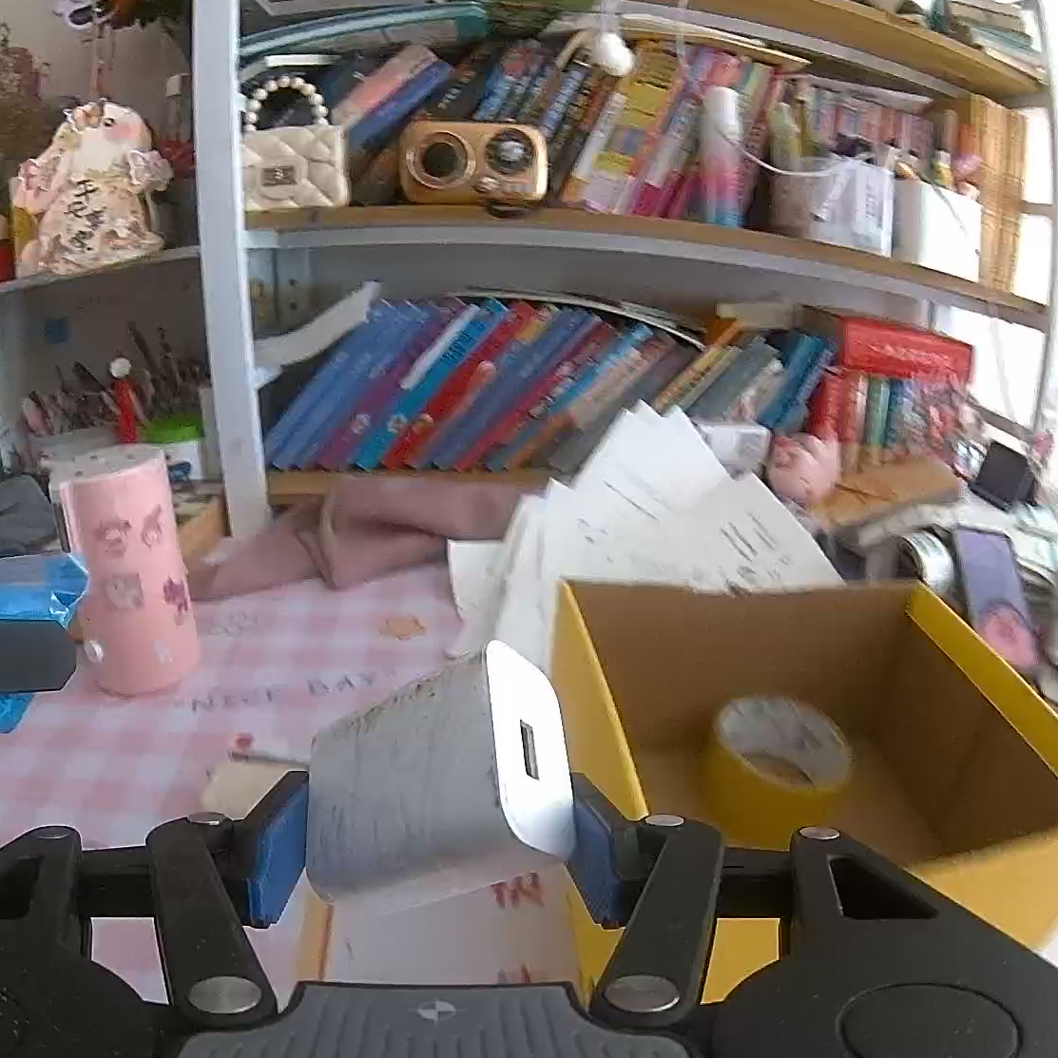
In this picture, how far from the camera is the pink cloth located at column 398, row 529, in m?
0.660
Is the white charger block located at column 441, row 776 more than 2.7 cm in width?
yes
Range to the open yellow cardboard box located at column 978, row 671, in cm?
30.4
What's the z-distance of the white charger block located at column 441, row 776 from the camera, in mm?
114
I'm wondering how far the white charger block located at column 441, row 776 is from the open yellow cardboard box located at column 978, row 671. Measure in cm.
35.5
